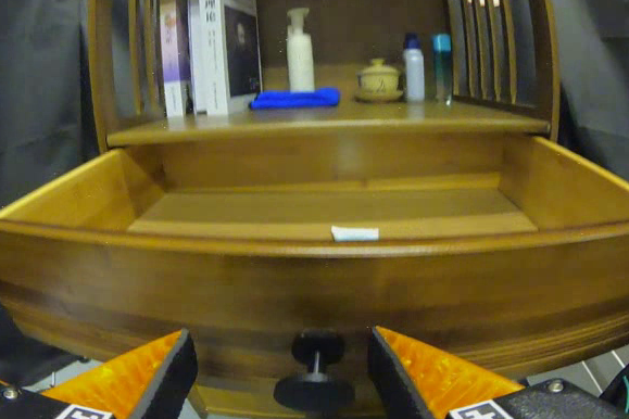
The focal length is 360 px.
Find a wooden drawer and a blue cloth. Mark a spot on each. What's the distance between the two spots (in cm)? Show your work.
Wooden drawer: pixel (251, 195), depth ≈ 47.2 cm
Blue cloth: pixel (324, 98), depth ≈ 53.3 cm
Offset across the image ≈ 20.2 cm
Depth offset = 53.3 - 47.2 = 6.1 cm
Total distance = √(offset across the image² + depth offset²) = √(20.2² + 6.1²) = 21.1 cm
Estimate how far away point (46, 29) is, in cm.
75.2
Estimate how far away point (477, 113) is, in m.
0.42
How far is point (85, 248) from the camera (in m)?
0.16
